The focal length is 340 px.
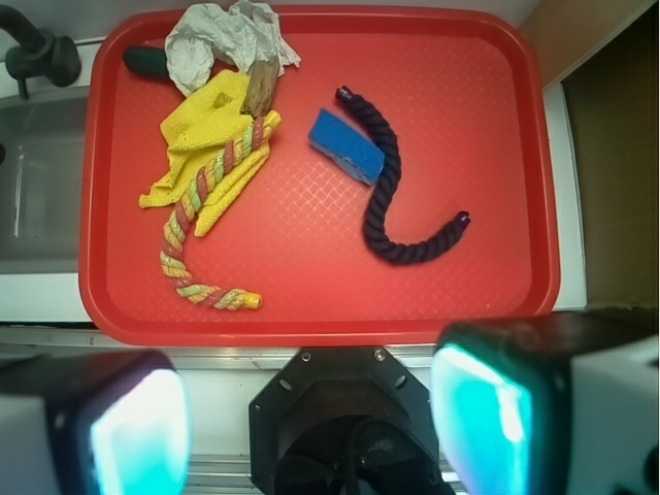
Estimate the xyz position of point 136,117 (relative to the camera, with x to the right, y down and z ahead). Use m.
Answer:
(-0.167, -0.128, 0.313)

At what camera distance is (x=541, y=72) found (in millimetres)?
328

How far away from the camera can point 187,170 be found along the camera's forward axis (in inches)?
11.96

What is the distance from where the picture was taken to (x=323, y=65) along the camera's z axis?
32.4cm

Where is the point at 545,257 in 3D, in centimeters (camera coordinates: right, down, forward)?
(21.3, 0.4, 30.3)

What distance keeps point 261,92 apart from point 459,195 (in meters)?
0.206

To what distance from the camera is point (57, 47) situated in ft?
0.949

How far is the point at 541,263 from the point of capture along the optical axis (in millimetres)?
305

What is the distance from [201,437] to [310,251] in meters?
0.195

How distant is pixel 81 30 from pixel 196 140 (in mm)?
191

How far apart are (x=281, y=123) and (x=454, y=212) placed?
18.2 cm

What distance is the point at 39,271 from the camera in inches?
12.04

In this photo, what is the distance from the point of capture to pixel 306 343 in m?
0.286

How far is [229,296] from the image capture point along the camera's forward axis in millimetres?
292

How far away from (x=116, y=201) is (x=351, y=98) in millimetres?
236

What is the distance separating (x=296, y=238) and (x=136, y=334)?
0.161 meters

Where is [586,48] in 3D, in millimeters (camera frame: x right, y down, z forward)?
(242, -181, 270)

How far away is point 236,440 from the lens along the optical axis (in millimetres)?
299
